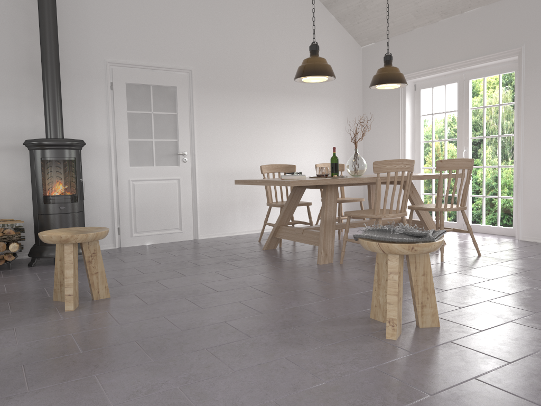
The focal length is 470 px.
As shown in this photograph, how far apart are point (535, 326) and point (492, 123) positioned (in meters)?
3.74

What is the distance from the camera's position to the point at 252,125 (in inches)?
241

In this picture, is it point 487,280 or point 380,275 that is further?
point 487,280

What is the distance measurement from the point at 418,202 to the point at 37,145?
381cm

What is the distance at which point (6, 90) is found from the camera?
183 inches

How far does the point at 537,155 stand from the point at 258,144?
10.6 feet

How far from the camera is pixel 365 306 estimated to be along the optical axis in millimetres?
2857

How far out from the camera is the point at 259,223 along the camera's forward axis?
20.5ft

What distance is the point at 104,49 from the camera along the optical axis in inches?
202

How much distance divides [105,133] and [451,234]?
165 inches

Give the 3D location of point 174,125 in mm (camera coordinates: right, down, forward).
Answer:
(-1147, -932, 5605)

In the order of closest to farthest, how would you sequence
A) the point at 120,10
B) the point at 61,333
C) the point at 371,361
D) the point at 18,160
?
the point at 371,361, the point at 61,333, the point at 18,160, the point at 120,10

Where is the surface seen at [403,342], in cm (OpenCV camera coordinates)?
(64, 67, 226)

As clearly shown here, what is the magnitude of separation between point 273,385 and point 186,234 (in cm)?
403

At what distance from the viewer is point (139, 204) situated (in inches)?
213

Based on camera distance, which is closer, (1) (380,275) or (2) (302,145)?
(1) (380,275)

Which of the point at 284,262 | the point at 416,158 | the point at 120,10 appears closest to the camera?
the point at 284,262

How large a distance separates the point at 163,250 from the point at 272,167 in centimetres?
157

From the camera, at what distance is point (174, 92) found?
558cm

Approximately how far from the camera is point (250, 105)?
610cm

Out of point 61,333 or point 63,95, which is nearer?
point 61,333

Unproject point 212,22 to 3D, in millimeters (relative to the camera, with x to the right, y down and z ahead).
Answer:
(-712, -2222, 5769)

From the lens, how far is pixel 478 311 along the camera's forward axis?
270 cm
